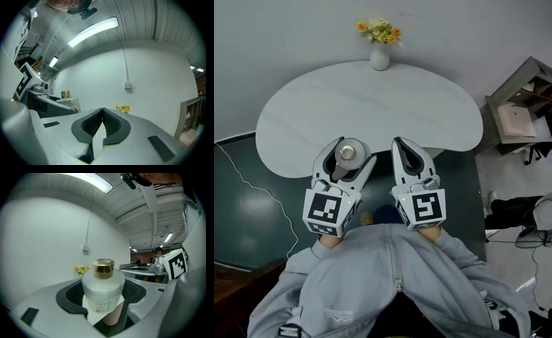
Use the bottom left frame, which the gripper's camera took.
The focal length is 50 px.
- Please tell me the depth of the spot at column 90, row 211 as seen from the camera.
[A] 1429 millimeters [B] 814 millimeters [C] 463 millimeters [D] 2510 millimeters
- [B] 814 millimeters
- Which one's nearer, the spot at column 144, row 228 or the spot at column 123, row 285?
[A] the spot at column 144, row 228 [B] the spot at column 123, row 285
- [B] the spot at column 123, row 285
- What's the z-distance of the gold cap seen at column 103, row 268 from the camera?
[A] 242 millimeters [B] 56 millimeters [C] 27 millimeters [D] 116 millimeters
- [B] 56 millimeters
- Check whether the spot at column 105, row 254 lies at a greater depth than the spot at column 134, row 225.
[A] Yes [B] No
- [B] No
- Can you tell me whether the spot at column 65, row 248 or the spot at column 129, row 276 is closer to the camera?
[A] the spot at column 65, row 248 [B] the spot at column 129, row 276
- [B] the spot at column 129, row 276
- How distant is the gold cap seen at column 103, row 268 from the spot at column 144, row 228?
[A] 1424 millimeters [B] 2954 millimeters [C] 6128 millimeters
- [B] 2954 millimeters
